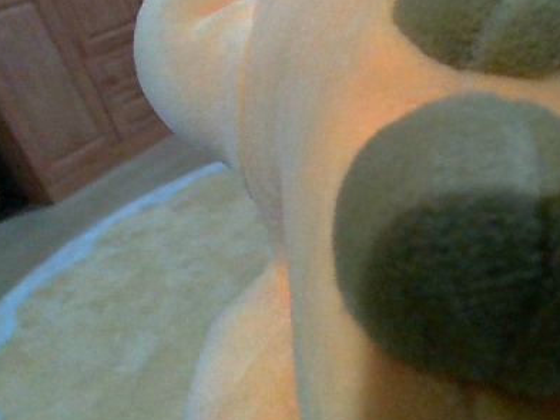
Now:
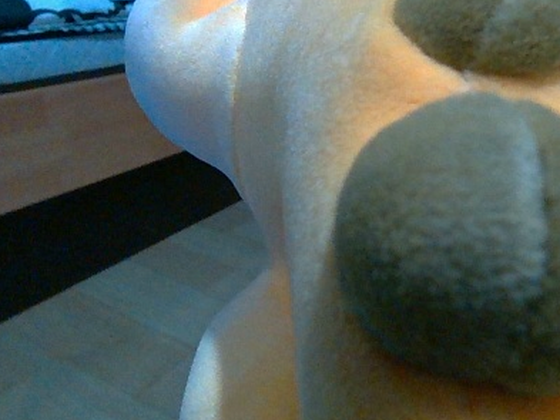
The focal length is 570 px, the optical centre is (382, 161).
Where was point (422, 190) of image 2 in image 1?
moved
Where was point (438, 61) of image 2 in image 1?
moved
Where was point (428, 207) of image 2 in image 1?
moved
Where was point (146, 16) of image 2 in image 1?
moved
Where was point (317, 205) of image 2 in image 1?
moved
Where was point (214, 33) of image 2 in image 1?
moved
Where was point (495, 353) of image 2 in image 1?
on the gripper
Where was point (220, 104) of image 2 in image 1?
moved
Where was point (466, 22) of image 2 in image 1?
moved
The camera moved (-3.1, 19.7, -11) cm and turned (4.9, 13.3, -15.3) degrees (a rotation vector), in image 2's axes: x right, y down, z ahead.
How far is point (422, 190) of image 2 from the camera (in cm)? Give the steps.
In image 1: it moved, so can't triangulate
Depth ≈ 5.5 cm
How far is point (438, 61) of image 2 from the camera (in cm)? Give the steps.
In image 1: it moved, so can't triangulate
Depth ≈ 6.5 cm
